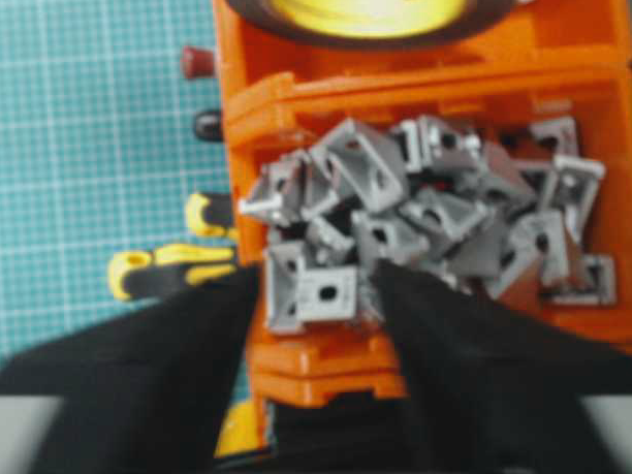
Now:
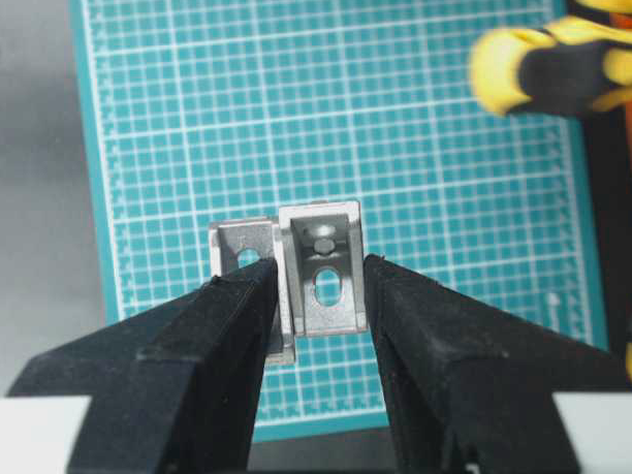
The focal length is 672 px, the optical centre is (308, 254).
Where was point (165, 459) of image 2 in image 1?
on the gripper
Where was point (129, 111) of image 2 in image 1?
out of view
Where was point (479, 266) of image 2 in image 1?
hidden
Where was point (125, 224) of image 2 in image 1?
out of view
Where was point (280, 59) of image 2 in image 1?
[75, 199]
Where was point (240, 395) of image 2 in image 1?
on the gripper
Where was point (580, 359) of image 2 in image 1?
on the gripper
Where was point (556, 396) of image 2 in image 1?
on the gripper
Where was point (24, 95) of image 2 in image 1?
out of view
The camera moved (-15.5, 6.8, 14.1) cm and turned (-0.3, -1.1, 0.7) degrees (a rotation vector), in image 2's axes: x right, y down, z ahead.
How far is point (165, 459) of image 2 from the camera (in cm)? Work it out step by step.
Same point in image 1: it moves with the camera, so can't triangulate
Estimated depth ≈ 7.3 cm
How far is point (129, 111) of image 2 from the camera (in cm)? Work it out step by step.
Same point in image 1: out of view, so can't triangulate
Estimated depth ≈ 38.1 cm
